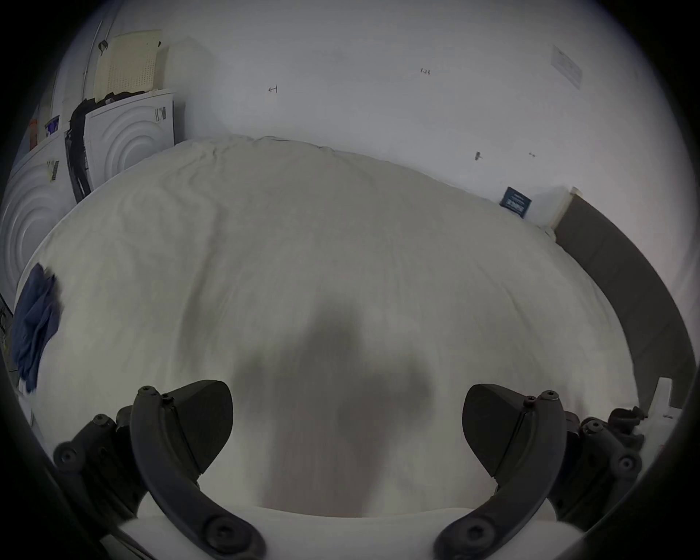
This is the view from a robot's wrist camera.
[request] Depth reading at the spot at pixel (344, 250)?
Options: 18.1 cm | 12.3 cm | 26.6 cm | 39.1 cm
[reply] 26.6 cm
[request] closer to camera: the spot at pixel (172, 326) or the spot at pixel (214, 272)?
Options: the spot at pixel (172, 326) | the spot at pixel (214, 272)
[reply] the spot at pixel (172, 326)
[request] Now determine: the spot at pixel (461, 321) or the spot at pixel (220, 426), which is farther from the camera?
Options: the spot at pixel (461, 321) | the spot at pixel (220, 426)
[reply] the spot at pixel (461, 321)
